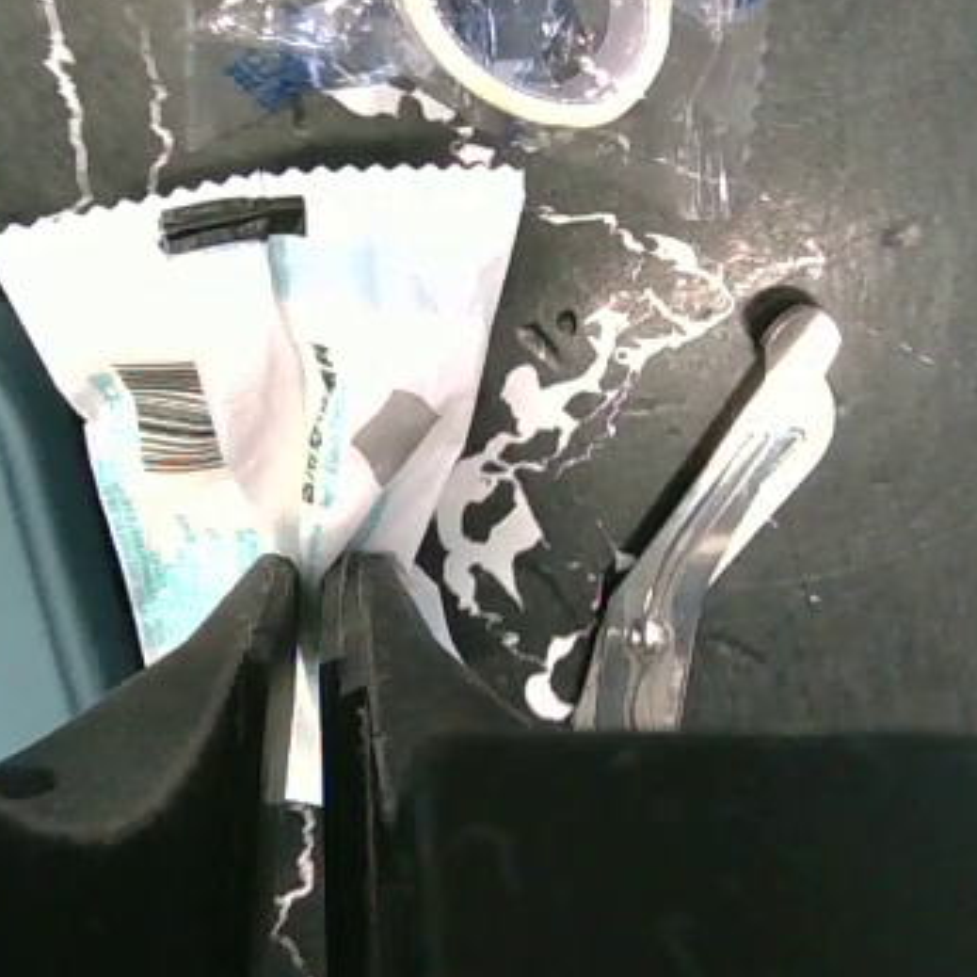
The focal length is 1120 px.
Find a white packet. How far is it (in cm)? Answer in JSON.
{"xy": [272, 393], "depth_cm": 14.0}
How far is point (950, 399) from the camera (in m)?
0.16
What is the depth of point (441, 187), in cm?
13.4
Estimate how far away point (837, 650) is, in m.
0.18
